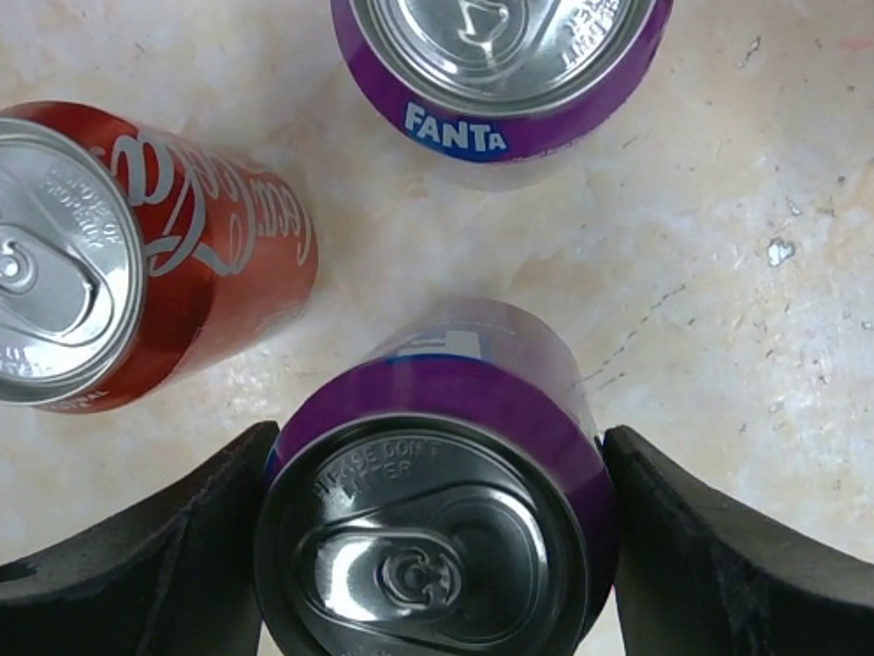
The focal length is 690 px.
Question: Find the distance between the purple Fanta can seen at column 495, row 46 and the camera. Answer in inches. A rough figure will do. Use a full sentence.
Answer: The distance from the camera to the purple Fanta can seen at column 495, row 46 is 5 inches.

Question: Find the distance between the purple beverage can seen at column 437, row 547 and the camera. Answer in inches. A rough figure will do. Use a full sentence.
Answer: The distance from the camera to the purple beverage can seen at column 437, row 547 is 4 inches.

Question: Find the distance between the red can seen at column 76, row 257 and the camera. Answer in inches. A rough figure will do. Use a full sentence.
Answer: The distance from the camera to the red can seen at column 76, row 257 is 5 inches.

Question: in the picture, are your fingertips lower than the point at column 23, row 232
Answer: Yes.

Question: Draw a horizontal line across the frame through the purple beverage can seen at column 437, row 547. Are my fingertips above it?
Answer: Yes.

